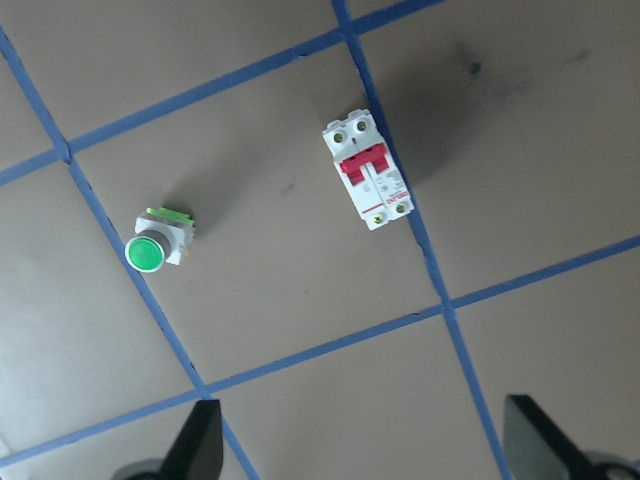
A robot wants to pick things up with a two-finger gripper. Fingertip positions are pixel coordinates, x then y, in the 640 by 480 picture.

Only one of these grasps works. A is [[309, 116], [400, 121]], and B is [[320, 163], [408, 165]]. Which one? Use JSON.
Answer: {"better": "B", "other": "slips"}

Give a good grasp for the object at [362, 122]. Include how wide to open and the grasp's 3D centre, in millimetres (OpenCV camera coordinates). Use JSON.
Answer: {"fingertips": [[327, 180], [402, 143]], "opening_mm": 58, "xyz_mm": [27, -53, 326]}

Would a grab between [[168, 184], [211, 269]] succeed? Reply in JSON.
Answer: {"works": false, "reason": "slips"}

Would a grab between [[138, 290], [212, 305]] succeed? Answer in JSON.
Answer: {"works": false, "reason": "misses"}

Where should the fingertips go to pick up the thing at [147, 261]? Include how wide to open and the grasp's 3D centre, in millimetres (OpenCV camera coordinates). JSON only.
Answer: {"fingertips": [[159, 273], [163, 204]], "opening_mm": 57, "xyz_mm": [-125, 2, 353]}

